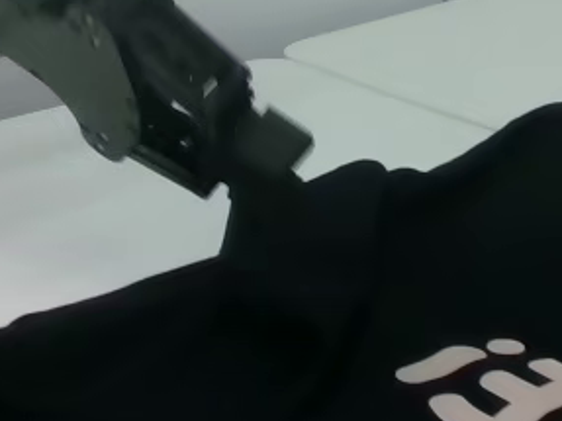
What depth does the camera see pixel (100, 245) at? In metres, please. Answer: 0.588 metres.
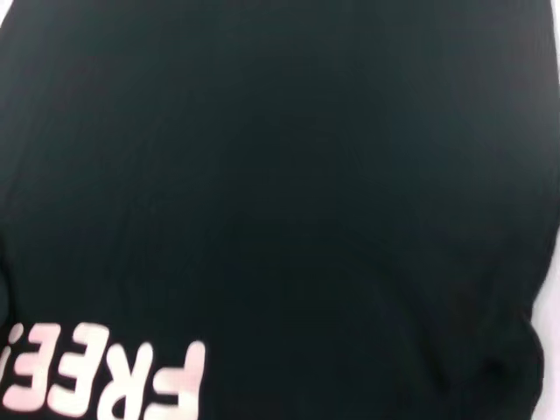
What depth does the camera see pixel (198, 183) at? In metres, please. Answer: 0.362 metres.
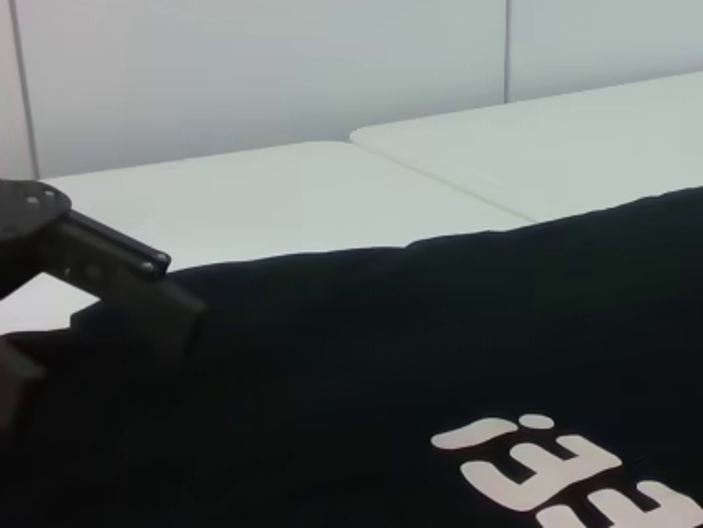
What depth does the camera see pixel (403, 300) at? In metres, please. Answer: 0.549 metres.
